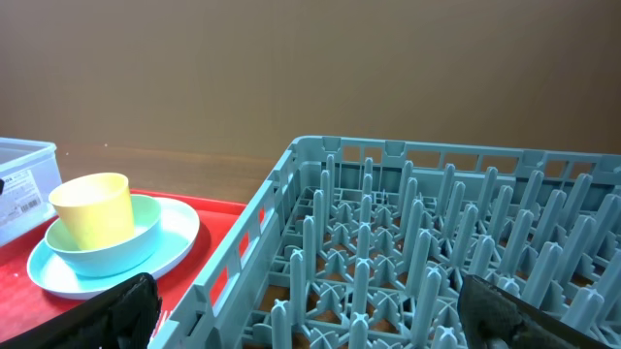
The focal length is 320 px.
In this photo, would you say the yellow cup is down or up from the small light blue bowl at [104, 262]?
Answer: up
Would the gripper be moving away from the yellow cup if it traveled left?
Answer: nope
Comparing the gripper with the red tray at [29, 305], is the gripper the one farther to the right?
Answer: yep
